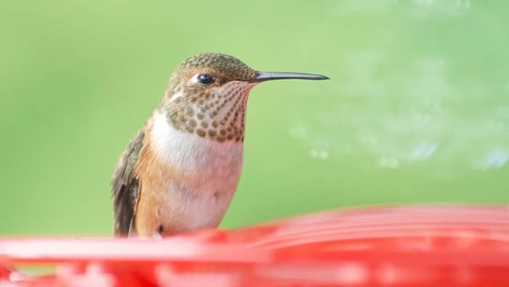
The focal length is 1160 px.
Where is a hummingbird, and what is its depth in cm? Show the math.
Position in the image: (188, 149)
Endpoints: (134, 235), (242, 62)
Apparent size = √((242 - 134)² + (235 - 62)²) = 204 px
Real size ≈ 4.5 cm
Depth = focal length × real size / apparent size = 1160 × 4.5 / 204 = 25.6 cm
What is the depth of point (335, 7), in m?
0.347
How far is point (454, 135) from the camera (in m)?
0.314
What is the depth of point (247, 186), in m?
0.359
